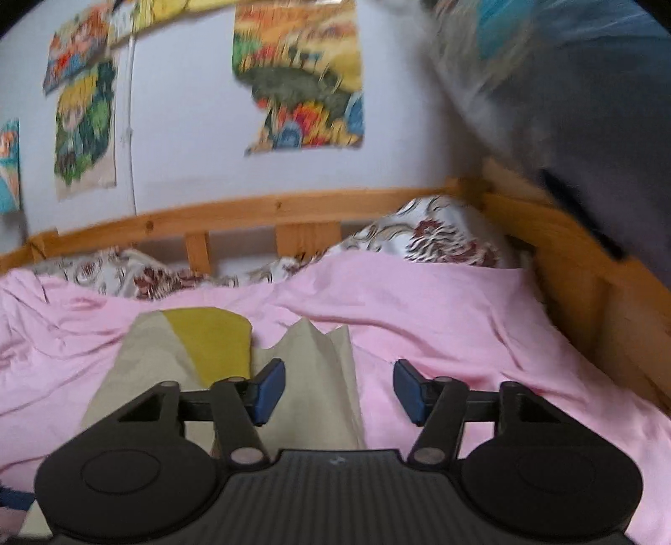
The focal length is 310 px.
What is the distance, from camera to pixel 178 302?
487 mm

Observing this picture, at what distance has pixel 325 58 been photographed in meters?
0.49

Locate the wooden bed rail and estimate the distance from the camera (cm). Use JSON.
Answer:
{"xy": [268, 209], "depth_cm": 53.7}

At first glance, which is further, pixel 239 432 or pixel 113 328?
pixel 113 328

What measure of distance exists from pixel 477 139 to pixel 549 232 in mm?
335

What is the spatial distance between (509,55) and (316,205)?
1.327 feet

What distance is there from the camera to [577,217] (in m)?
0.19

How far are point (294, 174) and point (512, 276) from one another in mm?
446

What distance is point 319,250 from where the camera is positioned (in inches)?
22.12

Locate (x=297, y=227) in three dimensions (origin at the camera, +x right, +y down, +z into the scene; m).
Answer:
(-0.073, -0.113, 0.548)

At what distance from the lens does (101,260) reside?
0.52 meters

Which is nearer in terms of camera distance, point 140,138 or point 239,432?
point 239,432

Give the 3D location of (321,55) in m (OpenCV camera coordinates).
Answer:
(-0.034, -0.470, 0.491)

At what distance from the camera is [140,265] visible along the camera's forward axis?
56.0 cm

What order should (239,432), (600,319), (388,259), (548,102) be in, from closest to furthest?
(239,432) → (548,102) → (600,319) → (388,259)

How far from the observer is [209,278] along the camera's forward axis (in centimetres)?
57.0

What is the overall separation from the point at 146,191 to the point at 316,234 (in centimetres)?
42.1

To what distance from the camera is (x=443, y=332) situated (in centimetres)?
27.8
